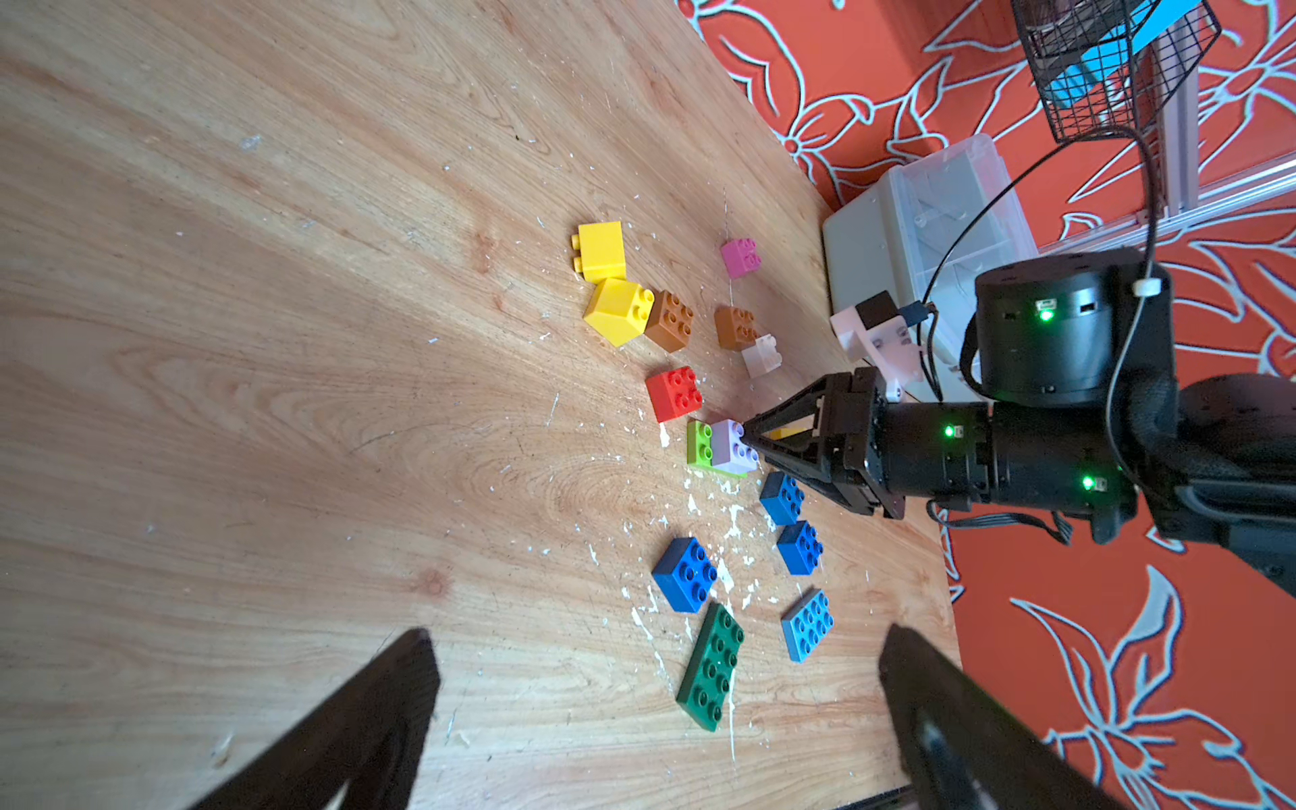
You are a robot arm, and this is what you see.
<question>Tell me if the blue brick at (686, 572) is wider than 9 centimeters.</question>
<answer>No.</answer>
